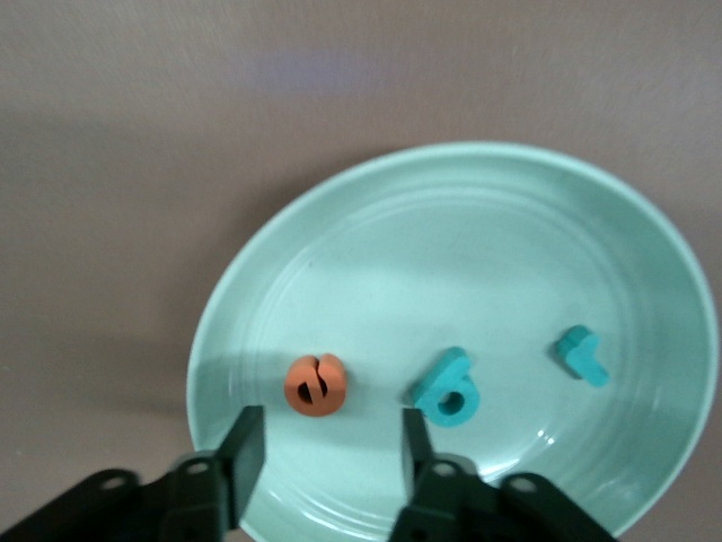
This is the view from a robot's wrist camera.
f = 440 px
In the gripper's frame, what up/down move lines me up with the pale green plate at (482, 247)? The TCP, moving up or down in the gripper's own frame to center on the pale green plate at (482, 247), needs to go 6.8 cm up.
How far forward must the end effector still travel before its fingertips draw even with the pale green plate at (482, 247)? The gripper's remaining advance to be level with the pale green plate at (482, 247) is 1.0 cm.
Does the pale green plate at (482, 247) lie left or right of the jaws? Compared with the jaws, the pale green plate at (482, 247) is off to the right.
